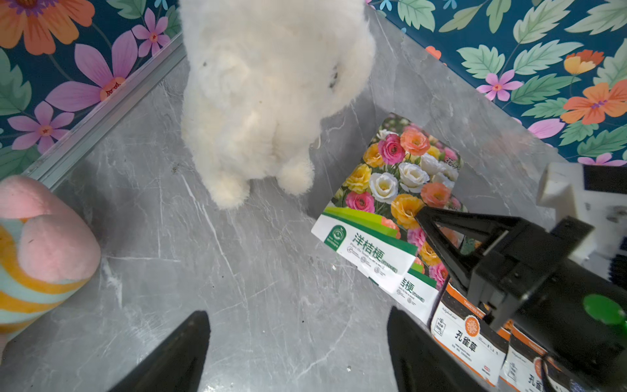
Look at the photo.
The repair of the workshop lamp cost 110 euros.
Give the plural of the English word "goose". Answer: The plural of "goose" is "geese".
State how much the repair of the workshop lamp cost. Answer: The repair of the workshop lamp cost 110 euros.
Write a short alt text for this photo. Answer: A fluffy white plush toy and flower-covered packets lie on a grey marbled surface near a black robot gripper.
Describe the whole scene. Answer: A grey marbled surface holds a fluffy white plush toy, a striped soft item with pink parts at the left, and several packets with flower pictures and labels at the right. A black gripper reaches in from the right over the packets, and dark fingers show along the bottom edge. The backdrop is dark teal with a bright pattern of flowers and leaves.
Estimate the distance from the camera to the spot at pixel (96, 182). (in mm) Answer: 238mm
